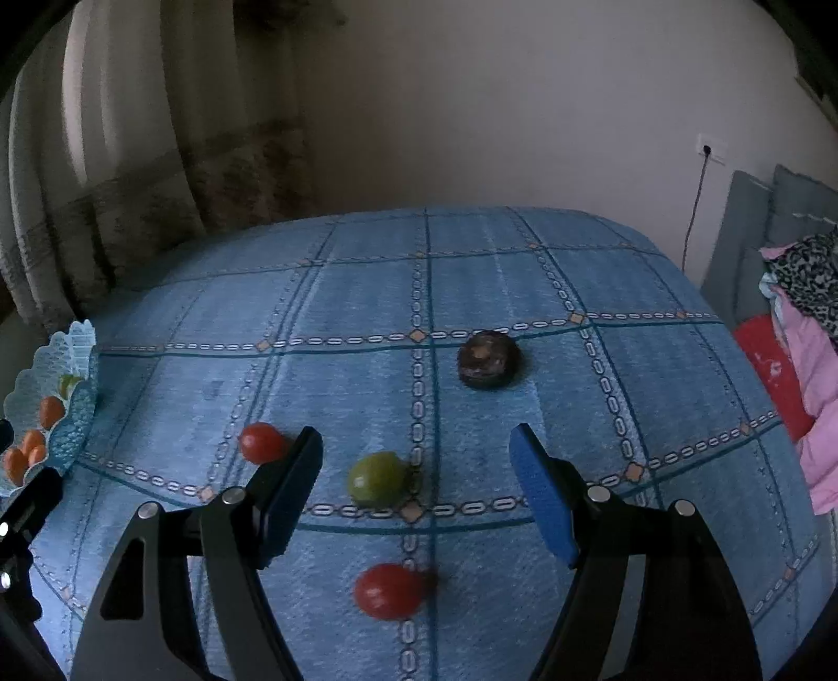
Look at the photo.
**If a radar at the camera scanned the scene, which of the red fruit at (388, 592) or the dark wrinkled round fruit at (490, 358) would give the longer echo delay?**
The dark wrinkled round fruit.

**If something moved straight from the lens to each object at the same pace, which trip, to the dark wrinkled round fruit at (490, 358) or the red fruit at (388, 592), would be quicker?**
The red fruit.

